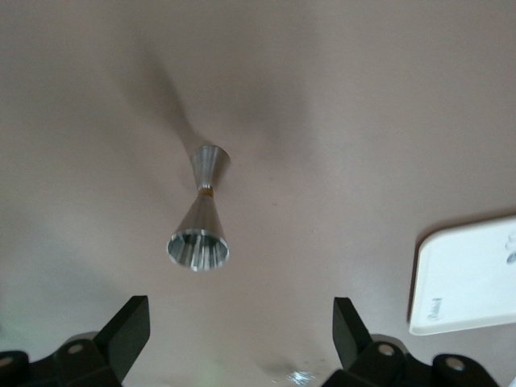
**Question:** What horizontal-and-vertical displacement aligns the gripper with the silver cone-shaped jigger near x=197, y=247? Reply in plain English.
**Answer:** 40 millimetres to the left and 14 millimetres up should do it.

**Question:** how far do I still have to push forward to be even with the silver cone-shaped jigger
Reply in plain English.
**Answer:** Roughly 87 millimetres.

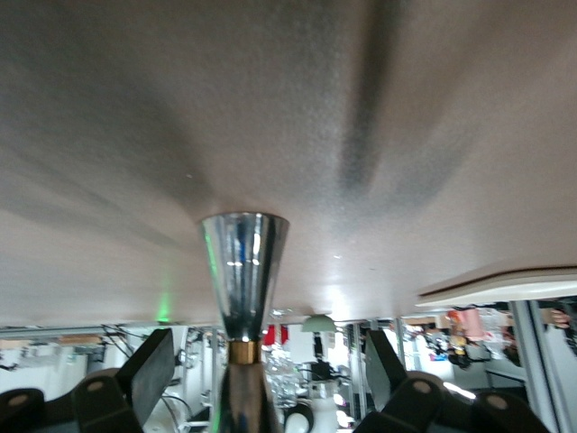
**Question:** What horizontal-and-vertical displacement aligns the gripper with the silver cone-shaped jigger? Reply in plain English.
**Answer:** 8 millimetres to the left and 56 millimetres up should do it.

